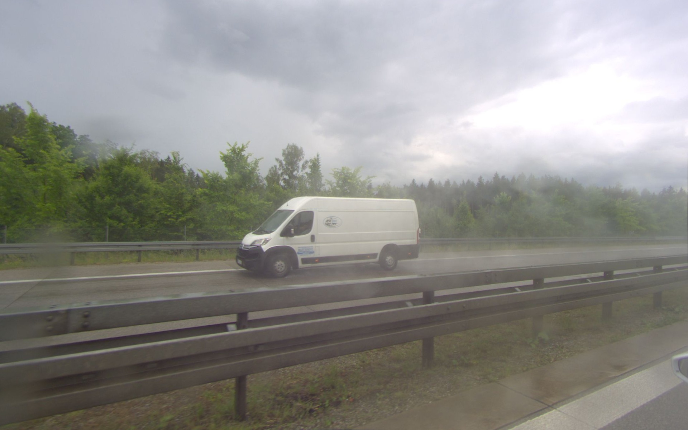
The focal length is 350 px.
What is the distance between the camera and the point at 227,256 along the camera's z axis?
48.5ft

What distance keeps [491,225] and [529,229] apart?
484 centimetres

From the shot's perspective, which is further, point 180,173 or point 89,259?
point 180,173

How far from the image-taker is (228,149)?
58.4ft

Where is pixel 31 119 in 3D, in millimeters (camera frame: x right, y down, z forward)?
(-12657, -3786, 14161)

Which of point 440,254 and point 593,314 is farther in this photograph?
point 440,254

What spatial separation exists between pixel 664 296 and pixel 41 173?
67.8 feet

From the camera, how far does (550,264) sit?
497cm

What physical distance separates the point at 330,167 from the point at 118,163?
11.0 m

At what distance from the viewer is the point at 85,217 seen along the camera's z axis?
15.4m

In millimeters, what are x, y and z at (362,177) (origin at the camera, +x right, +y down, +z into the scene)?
(971, -2375, 21587)

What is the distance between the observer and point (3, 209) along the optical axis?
1367 cm

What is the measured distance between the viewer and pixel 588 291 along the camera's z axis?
5.05 meters

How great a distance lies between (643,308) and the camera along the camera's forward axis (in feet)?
20.9

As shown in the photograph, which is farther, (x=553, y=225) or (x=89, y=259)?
(x=553, y=225)

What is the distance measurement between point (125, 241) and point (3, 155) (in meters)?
5.64

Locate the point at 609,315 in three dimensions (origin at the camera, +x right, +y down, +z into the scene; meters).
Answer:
(4.39, 1.57, 5.88)

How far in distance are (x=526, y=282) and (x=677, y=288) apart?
6.50 metres

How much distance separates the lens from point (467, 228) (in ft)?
88.2

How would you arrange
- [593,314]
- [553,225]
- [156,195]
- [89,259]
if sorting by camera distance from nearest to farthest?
[593,314]
[89,259]
[156,195]
[553,225]

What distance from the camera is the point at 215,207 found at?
17.5 meters

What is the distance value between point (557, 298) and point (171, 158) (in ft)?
57.1

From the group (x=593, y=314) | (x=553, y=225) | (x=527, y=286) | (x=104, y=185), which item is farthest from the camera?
(x=553, y=225)
